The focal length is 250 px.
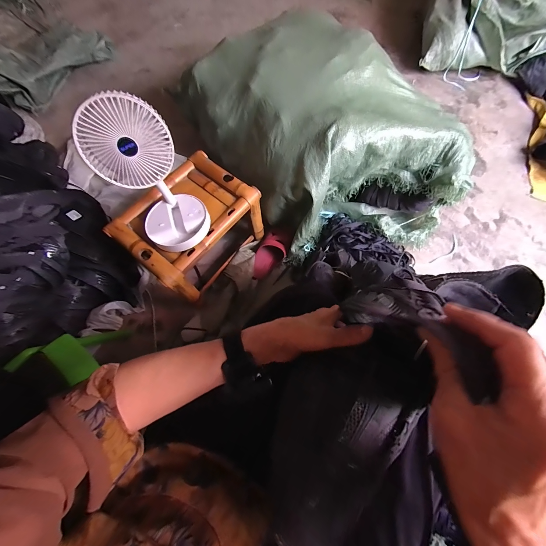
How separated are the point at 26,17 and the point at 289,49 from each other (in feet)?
7.491

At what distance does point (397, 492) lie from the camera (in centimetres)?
28.2

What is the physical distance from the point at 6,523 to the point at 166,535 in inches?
5.50

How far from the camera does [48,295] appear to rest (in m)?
0.690

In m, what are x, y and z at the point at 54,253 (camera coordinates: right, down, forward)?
(-0.581, -0.052, 0.655)

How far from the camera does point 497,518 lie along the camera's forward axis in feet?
0.435

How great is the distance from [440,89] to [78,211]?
1712 millimetres

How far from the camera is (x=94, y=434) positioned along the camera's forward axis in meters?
0.220

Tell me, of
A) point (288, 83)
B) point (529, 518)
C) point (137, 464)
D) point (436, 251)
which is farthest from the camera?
point (436, 251)

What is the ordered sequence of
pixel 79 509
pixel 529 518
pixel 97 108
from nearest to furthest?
pixel 529 518, pixel 79 509, pixel 97 108

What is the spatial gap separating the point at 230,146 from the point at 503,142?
1.241m

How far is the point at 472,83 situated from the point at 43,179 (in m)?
1.925

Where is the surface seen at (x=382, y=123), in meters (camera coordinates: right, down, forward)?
(0.284, -0.389, 0.638)

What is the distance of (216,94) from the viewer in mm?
799

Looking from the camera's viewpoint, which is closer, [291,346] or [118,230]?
[291,346]

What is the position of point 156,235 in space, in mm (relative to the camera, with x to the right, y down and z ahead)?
(-303, -98, 642)

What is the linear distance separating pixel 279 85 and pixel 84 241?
72.9 centimetres

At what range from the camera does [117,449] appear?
0.231 meters

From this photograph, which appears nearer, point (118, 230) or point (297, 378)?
point (297, 378)

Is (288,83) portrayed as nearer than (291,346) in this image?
No

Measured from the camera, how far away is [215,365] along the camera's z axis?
265mm

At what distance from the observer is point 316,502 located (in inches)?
8.86

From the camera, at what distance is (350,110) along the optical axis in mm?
642
